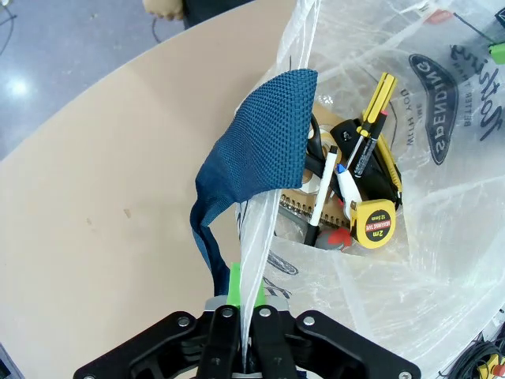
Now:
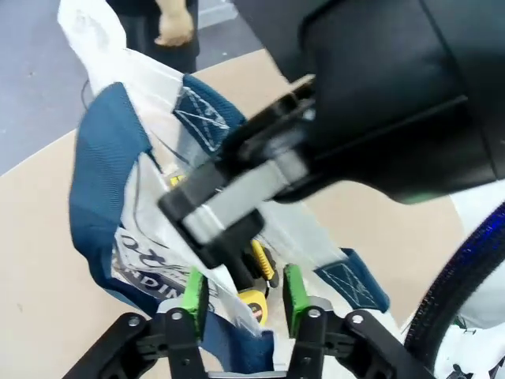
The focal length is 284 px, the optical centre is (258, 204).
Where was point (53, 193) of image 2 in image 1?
[169, 85]
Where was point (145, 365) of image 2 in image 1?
on the gripper
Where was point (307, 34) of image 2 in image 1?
moved
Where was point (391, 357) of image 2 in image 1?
on the gripper
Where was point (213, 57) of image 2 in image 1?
out of view
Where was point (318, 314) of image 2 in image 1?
on the gripper
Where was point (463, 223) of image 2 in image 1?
out of view
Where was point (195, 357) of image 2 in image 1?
on the gripper
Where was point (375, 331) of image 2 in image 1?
on the gripper
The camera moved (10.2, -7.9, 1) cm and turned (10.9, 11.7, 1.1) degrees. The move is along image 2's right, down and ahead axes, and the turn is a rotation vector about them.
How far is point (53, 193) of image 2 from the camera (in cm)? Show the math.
Same point in image 1: (169, 85)
Lens distortion: too large to triangulate
Estimated depth: about 35.1 cm
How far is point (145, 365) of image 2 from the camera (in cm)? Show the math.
Same point in image 1: it moves with the camera, so can't triangulate
Estimated depth: about 9.2 cm
